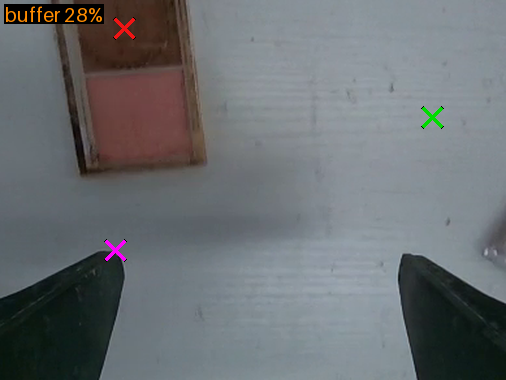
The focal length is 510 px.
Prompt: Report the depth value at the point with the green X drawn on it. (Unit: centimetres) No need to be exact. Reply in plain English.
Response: I'd estimate 21 cm.

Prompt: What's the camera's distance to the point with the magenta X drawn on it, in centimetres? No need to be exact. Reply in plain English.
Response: It's 20 cm away.

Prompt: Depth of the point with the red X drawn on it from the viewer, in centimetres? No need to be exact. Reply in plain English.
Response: Its depth is about 18 cm.

